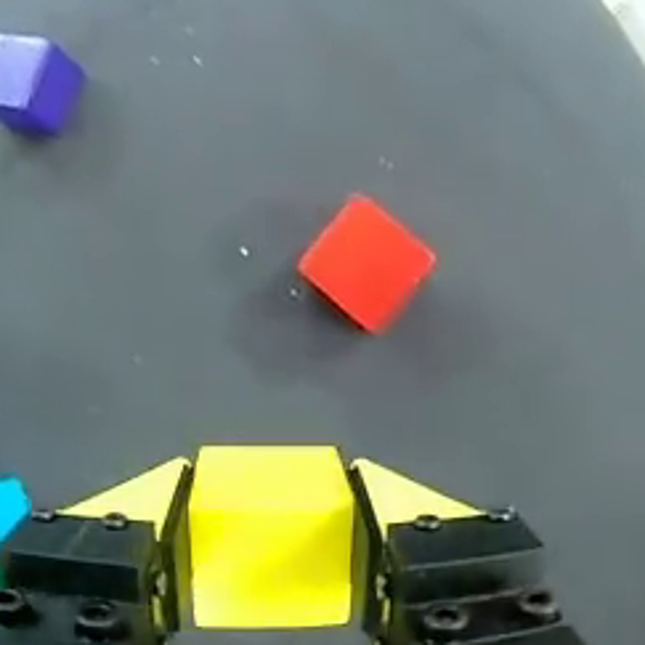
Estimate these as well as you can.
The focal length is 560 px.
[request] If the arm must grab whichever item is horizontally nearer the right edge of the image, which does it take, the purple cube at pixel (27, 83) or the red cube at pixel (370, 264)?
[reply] the red cube
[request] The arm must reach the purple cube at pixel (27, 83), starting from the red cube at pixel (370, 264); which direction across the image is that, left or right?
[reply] left
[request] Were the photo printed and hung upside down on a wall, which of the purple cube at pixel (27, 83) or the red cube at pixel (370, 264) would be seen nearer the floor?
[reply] the purple cube
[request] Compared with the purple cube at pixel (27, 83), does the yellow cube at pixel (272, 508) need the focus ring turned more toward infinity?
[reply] no
